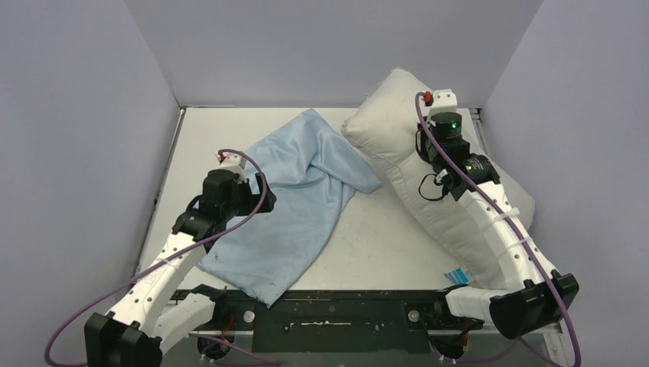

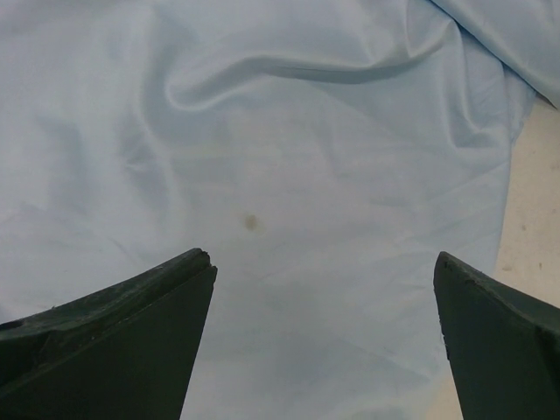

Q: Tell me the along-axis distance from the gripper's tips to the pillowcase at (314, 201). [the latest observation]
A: 0.119 m
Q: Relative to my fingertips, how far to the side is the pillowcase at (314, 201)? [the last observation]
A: left 0.011 m
